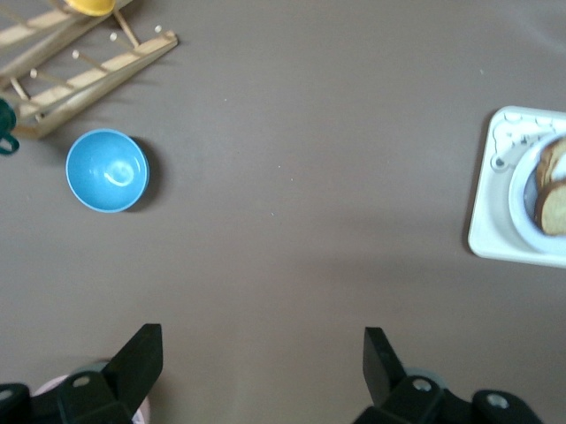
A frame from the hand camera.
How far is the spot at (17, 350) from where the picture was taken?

Around 64.7 cm

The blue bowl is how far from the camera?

Around 59.6 cm

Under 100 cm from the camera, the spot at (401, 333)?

Yes

